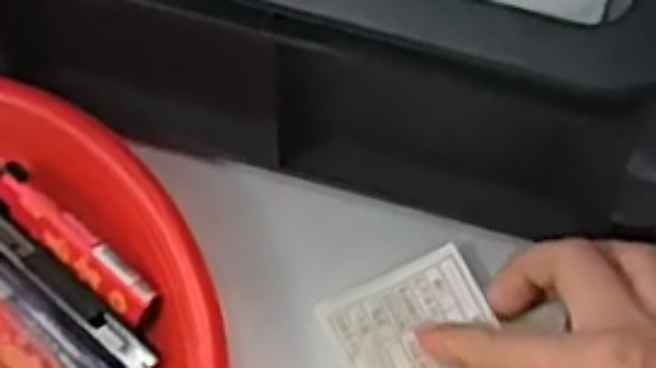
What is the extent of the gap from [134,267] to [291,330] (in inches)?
2.38

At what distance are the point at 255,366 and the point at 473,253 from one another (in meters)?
0.090

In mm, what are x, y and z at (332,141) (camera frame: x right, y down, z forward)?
(2, -15, 493)

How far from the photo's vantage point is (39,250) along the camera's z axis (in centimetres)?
48.5

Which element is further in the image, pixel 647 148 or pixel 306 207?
pixel 647 148

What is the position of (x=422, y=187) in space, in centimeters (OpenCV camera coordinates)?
(3.4, 0.1, 49.6)

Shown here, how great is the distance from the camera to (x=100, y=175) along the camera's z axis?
0.487 metres

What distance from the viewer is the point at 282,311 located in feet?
1.605

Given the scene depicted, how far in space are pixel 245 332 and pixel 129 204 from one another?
0.205 feet

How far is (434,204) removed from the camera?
49.9 cm

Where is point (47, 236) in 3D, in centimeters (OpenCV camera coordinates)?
(-10.1, 1.9, 48.5)

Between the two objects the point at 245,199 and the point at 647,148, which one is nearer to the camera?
the point at 245,199

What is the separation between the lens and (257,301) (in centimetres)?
49.2

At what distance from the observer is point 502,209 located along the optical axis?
19.27 inches

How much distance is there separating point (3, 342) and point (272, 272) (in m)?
0.099

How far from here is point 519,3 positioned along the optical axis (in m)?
0.403

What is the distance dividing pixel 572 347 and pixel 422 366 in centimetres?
7.3

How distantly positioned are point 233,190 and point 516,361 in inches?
5.07

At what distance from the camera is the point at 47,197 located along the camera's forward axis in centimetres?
48.7

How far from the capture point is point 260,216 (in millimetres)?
500
